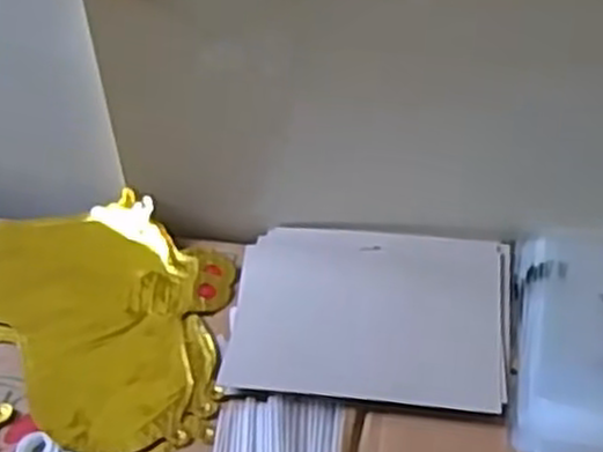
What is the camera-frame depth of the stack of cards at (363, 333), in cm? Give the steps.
Edges: (234, 305), (509, 329)
Actual size across the line of sight ≈ 20.7 cm
Size in pixels = √((509 - 234)² + (329 - 305)²) = 276 px
Focal length ≈ 880 px
Distance from the camera = focal length · actual size / size in pixels = 880 · 20.7 / 276 = 66.0 cm
